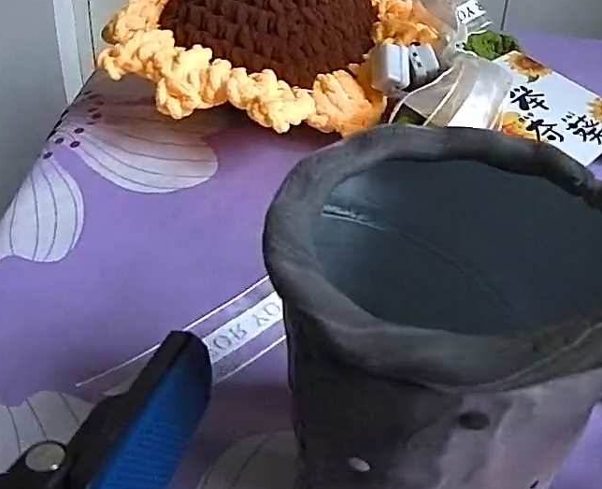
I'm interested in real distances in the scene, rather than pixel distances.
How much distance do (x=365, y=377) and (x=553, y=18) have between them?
2.339 feet

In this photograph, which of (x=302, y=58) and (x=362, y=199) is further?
(x=302, y=58)

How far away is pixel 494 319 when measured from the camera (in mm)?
129

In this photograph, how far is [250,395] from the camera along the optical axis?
18.2cm

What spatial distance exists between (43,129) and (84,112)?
378 millimetres

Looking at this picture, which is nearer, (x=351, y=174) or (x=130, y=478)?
(x=130, y=478)

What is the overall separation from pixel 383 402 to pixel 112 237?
187mm

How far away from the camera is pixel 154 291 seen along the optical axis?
0.720 feet

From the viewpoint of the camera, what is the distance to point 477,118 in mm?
237

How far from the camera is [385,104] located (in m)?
0.292

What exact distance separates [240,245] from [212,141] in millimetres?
87

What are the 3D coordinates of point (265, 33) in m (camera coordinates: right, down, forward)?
(-0.021, -0.107, 0.281)

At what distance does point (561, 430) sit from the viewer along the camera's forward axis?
0.293 ft

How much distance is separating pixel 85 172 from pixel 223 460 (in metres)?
0.177

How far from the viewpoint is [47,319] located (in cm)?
20.5

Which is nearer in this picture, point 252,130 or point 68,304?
point 68,304

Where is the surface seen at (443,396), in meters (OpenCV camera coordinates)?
(0.020, 0.023, 0.080)

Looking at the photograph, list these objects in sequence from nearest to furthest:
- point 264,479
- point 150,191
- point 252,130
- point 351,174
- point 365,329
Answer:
point 365,329, point 351,174, point 264,479, point 150,191, point 252,130

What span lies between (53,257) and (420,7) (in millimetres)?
259

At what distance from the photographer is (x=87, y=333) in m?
0.201

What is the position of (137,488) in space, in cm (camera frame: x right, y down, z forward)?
(-3.0, 4.2, 9.1)

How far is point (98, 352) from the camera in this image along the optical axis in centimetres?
19.4

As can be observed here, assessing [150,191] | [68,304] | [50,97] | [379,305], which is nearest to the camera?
[379,305]
